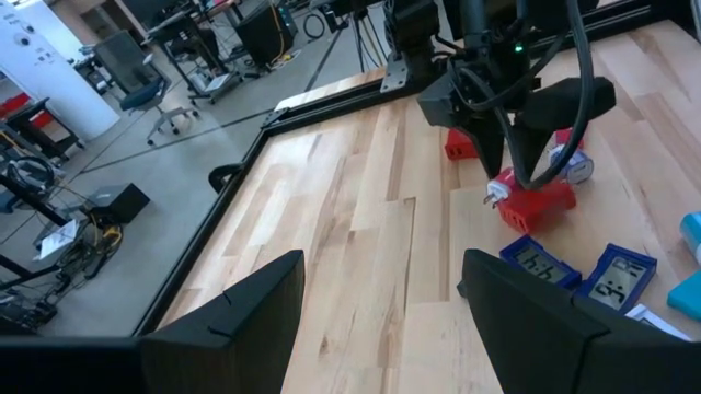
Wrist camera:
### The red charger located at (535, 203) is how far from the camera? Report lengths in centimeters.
Somewhere near 34.6cm.

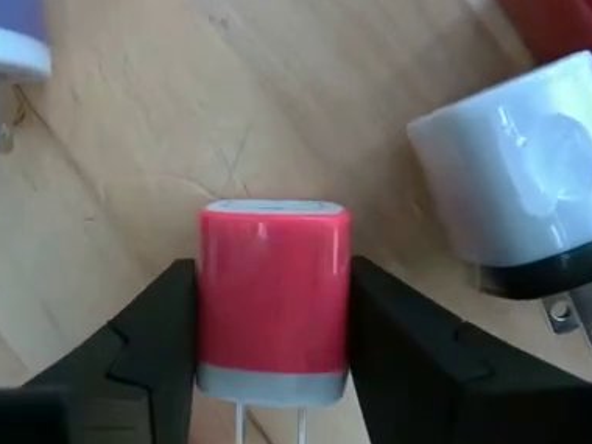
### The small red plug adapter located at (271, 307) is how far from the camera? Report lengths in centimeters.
Somewhere near 9.1cm.

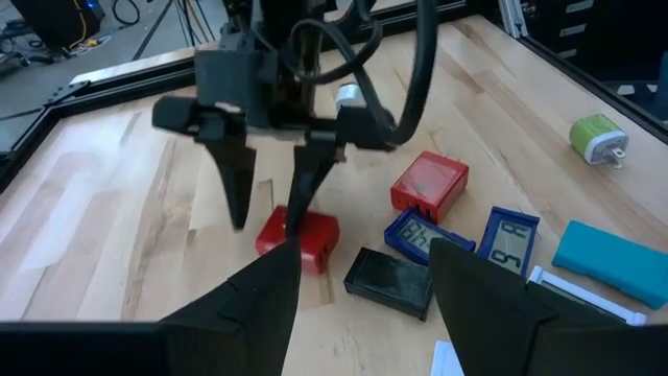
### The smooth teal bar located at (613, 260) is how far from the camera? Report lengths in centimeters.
Somewhere near 22.4cm.

